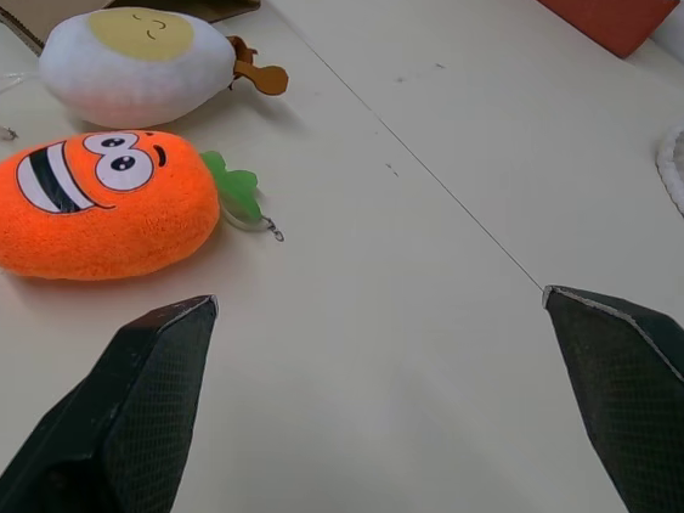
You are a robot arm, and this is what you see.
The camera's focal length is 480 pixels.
* **farther item, the spot at (x=16, y=23) vs the spot at (x=57, y=88):** The spot at (x=16, y=23)
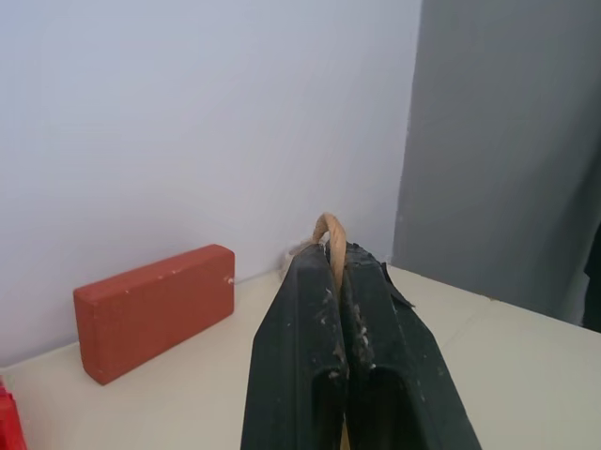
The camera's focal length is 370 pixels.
* **farther item, the spot at (x=540, y=232) vs the spot at (x=87, y=325):** The spot at (x=540, y=232)
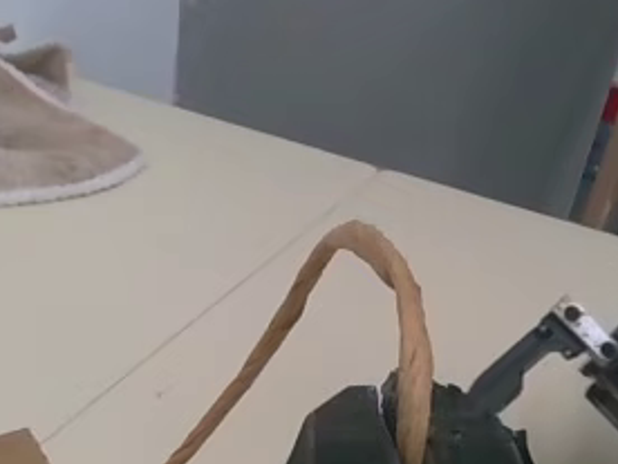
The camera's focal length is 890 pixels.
* **farther item, the spot at (x=466, y=424) vs the spot at (x=59, y=411):** The spot at (x=59, y=411)
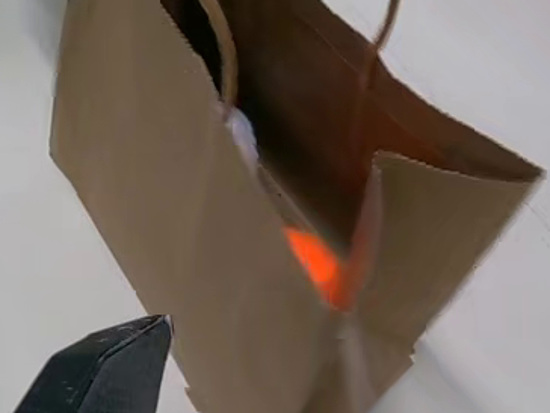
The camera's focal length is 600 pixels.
* **farther item, the spot at (x=106, y=372) vs the spot at (x=192, y=180):** The spot at (x=192, y=180)
